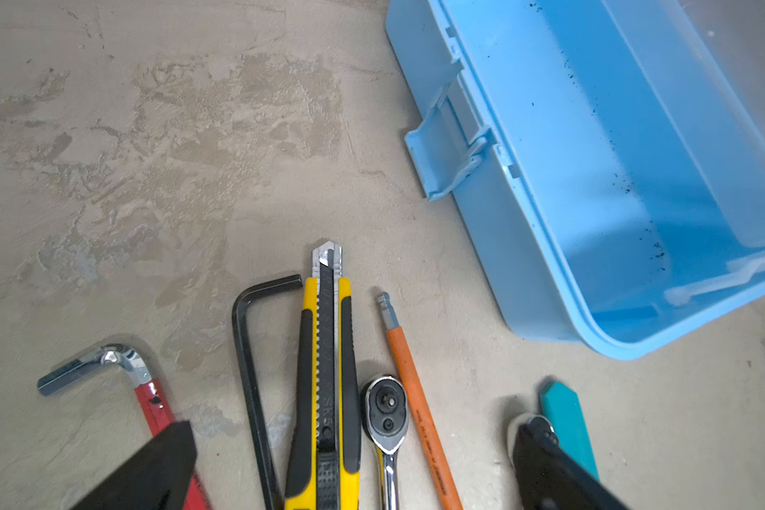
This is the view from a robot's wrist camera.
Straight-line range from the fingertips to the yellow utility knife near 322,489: 98 millimetres.
